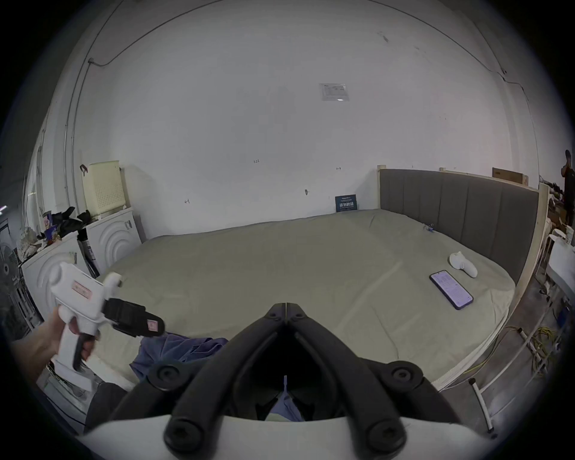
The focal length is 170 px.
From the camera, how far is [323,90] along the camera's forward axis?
1003 mm

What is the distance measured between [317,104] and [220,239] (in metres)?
1.19

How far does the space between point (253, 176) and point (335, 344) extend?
4.158ft

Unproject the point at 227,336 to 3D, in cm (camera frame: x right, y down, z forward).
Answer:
(-14.4, 25.2, 33.8)

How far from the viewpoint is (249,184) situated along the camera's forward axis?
4.032ft

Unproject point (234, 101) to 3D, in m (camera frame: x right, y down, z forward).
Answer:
(-0.407, -0.984, 1.021)

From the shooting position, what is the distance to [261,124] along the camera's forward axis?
1.09 metres

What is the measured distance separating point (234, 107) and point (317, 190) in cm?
92.2

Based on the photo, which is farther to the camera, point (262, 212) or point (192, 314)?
point (262, 212)

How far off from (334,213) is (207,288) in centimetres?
100.5

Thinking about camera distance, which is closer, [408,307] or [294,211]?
[408,307]

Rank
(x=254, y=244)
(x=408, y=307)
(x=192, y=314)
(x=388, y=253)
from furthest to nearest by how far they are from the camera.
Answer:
(x=254, y=244) → (x=388, y=253) → (x=192, y=314) → (x=408, y=307)

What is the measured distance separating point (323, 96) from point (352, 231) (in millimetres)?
1041

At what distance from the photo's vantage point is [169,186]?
1.20 meters

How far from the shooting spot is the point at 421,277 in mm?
411

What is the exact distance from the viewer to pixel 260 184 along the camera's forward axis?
4.044 ft

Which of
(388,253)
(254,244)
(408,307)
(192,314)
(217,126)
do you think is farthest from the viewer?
(217,126)

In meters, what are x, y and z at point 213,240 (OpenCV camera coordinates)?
(-0.459, 0.064, 0.999)

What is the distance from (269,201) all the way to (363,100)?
1.14 metres

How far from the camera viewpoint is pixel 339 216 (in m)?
1.14

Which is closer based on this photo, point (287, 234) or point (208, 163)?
point (287, 234)

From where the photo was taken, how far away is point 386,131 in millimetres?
1100

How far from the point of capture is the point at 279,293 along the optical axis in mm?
481
